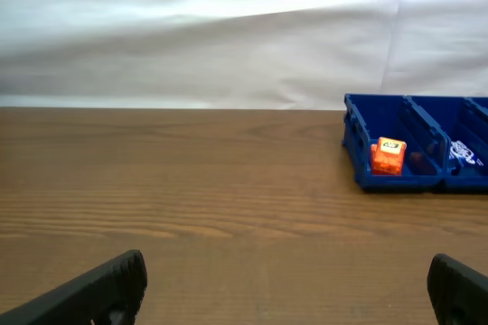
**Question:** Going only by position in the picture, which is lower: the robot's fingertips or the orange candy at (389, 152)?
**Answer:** The robot's fingertips are lower in the picture.

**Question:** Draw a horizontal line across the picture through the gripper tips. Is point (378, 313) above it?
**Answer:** No.

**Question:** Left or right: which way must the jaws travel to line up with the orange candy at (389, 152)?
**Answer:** I'd say right.

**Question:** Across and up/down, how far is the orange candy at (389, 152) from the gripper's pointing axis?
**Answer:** It's 0.125 metres right and 0.086 metres down in the gripper's frame.

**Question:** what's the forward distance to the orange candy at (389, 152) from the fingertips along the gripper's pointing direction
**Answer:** Approximately 0.292 metres.

